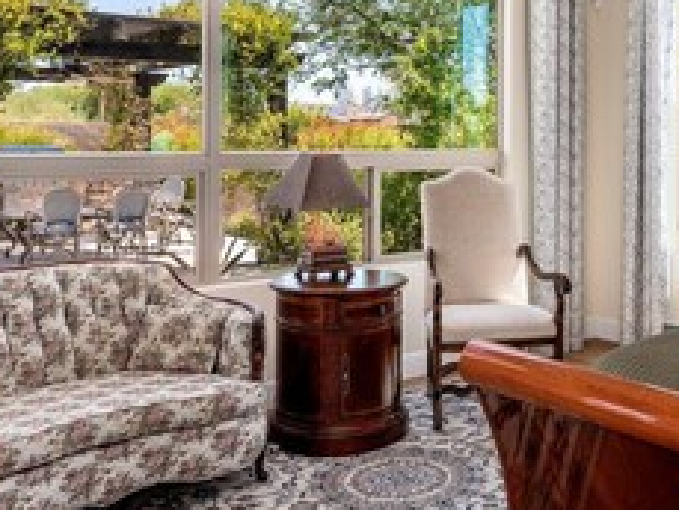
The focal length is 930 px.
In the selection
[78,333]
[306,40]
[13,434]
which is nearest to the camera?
[13,434]

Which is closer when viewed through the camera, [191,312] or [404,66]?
[191,312]

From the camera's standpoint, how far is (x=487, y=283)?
439 centimetres

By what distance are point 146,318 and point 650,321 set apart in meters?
2.57

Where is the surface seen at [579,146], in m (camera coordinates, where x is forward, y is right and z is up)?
(4.89, 1.31, 0.58)

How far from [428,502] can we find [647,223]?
221cm

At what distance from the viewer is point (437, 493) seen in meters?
3.25

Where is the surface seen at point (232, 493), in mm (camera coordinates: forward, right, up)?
(3345, -319, -771)

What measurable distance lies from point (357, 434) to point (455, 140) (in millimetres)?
1802

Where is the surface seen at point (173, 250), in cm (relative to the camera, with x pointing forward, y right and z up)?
(417, -67, 4)

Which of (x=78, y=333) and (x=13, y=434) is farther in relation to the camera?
(x=78, y=333)

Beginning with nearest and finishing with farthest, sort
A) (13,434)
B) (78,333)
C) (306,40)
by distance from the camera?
(13,434), (78,333), (306,40)

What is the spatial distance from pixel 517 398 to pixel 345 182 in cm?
186

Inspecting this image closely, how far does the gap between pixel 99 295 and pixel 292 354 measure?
727 millimetres

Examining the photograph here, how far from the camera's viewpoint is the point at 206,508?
3.23 meters

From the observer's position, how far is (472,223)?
436cm

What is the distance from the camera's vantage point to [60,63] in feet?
12.6

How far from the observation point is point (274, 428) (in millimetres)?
3835

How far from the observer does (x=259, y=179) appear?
430cm

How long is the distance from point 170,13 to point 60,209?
91cm

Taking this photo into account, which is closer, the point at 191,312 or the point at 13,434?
the point at 13,434

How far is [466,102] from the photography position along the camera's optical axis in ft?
16.0

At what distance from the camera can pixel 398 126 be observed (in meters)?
4.67
